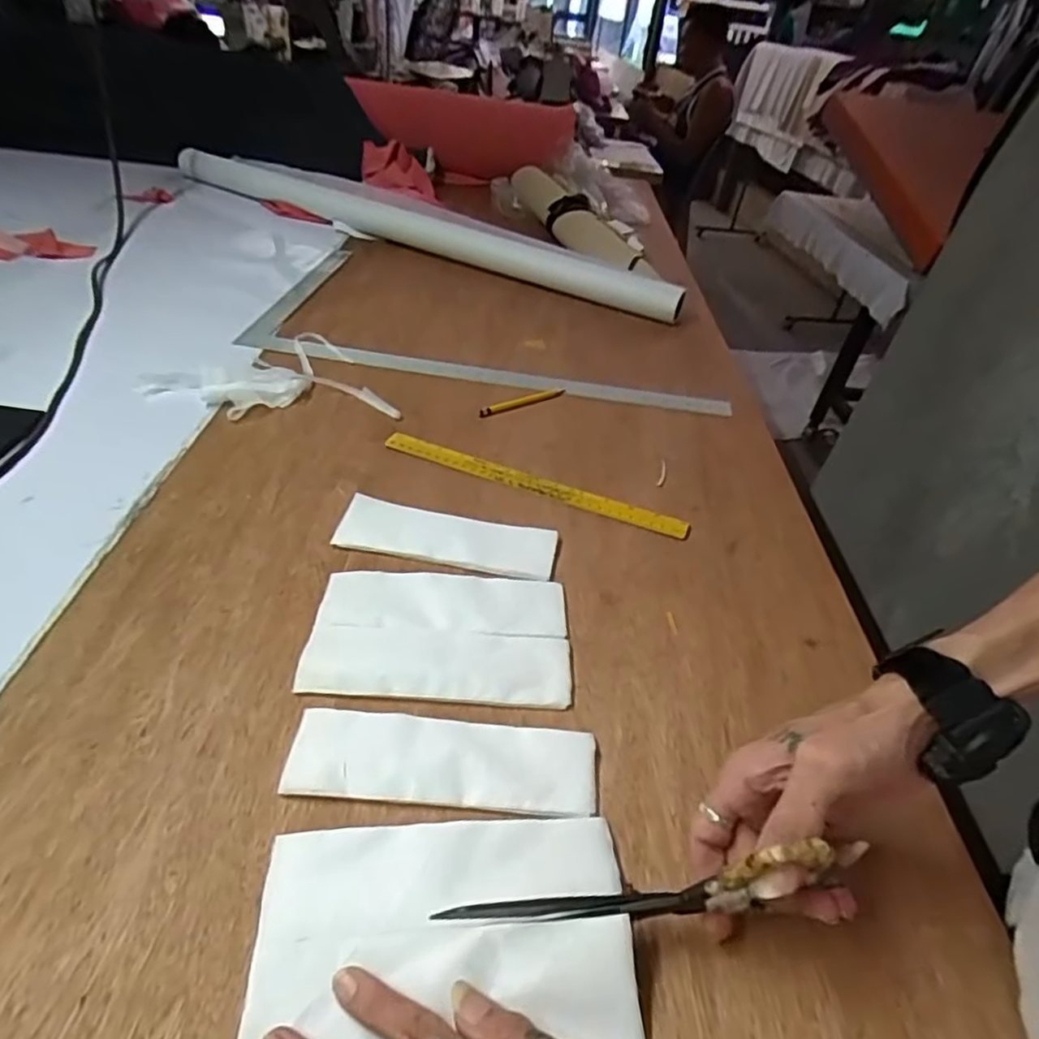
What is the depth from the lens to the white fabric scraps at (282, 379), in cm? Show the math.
Edges: (141, 391), (372, 391)
Physical size across the view ≈ 26.4 cm
Apparent size = 372 - 141 = 231 px
Focal length ≈ 640 px
Depth = focal length · physical size / apparent size = 640 · 26.4 / 231 = 73.1 cm
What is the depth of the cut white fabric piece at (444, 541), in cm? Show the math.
Edges: (340, 518), (555, 560)
Physical size across the view ≈ 18.8 cm
Apparent size = √((555 - 340)² + (560 - 518)²) = 219 px
Depth = focal length · physical size / apparent size = 640 · 18.8 / 219 = 54.9 cm
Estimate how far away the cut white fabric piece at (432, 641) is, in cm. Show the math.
Edges: (305, 642), (571, 660)
Physical size across the view ≈ 19.6 cm
Apparent size = √((571 - 305)² + (660 - 642)²) = 267 px
Depth = focal length · physical size / apparent size = 640 · 19.6 / 267 = 47.0 cm
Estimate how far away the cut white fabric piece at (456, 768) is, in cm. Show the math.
Edges: (289, 751), (596, 778)
Physical size across the view ≈ 19.1 cm
Apparent size = √((596 - 289)² + (778 - 751)²) = 308 px
Depth = focal length · physical size / apparent size = 640 · 19.1 / 308 = 39.7 cm
